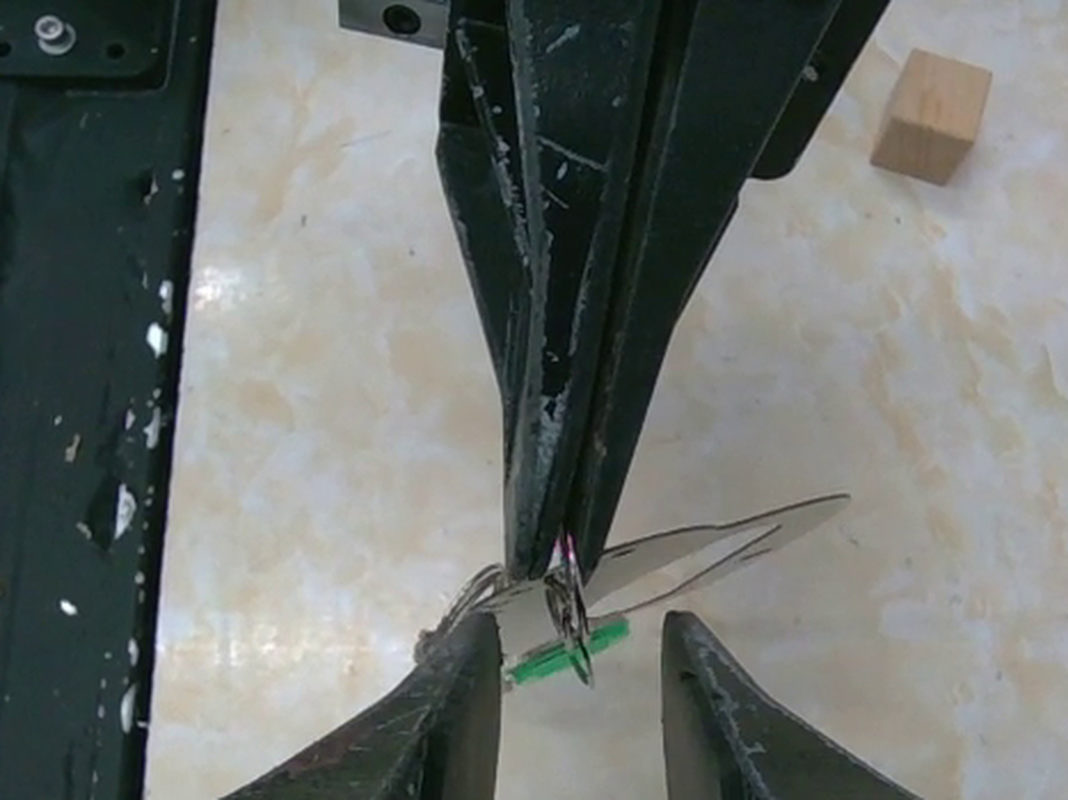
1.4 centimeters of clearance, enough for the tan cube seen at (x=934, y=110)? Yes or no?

no

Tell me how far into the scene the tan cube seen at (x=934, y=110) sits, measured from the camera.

approx. 34.0 centimeters

